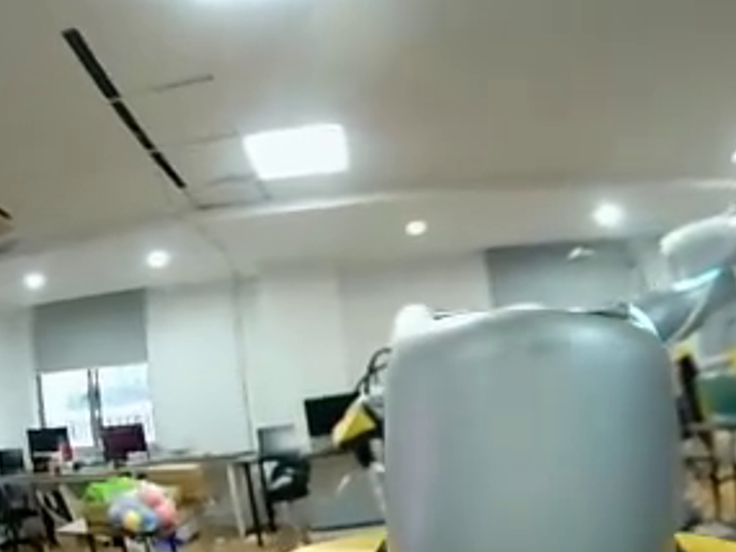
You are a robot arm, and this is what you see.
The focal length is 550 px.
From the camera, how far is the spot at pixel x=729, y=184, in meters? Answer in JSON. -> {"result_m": 4.19}
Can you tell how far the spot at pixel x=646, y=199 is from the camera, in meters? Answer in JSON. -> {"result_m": 4.50}
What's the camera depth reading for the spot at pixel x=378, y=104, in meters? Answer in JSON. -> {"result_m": 2.95}
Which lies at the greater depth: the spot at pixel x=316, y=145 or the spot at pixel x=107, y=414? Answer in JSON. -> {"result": "spot at pixel x=107, y=414"}
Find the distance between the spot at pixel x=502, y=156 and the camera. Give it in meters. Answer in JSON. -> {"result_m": 3.73}
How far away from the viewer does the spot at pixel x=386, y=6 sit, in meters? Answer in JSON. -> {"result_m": 2.14}
